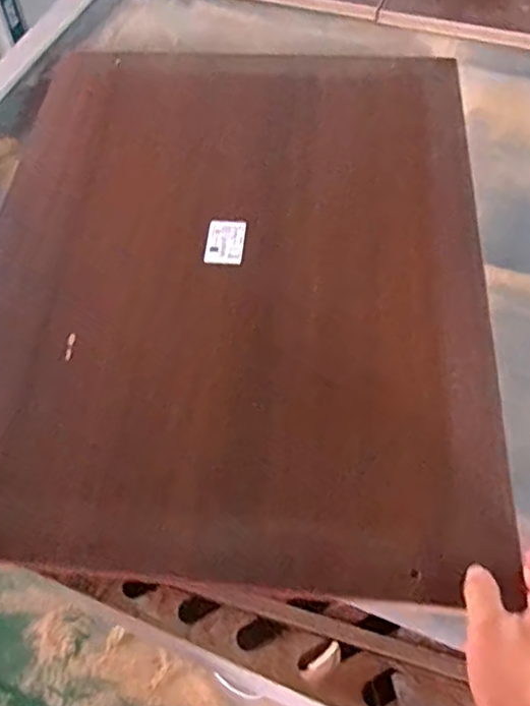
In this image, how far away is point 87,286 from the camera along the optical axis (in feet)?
2.24

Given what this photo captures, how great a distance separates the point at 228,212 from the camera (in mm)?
739

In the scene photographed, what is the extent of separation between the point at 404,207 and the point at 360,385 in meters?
0.24

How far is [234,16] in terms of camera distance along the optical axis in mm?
987

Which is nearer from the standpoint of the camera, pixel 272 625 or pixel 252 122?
pixel 272 625

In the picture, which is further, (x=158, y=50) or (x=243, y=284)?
(x=158, y=50)

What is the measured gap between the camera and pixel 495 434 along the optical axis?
58.0 centimetres

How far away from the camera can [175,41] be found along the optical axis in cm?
95.1

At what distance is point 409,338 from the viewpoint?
0.65m

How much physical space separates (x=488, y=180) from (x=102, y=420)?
0.55 meters

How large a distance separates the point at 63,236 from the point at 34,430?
24.8cm

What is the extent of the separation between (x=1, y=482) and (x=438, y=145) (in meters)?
0.62

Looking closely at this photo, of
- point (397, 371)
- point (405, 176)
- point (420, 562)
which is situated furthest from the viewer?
point (405, 176)

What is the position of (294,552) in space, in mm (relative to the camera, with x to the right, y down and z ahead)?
(24, 168, 535)

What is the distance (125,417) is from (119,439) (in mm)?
24

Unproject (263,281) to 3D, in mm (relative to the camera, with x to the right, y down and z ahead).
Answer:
(-3, -78, 687)

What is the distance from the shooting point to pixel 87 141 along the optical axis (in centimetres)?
81.1

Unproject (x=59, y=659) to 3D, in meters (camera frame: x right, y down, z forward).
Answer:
(-0.454, 0.673, 1.364)

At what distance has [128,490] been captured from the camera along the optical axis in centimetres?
56.1

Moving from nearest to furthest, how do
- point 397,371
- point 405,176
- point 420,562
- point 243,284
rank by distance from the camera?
point 420,562, point 397,371, point 243,284, point 405,176

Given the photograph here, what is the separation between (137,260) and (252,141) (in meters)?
0.23

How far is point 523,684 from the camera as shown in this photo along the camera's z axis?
395 mm

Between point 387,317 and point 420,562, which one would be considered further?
point 387,317
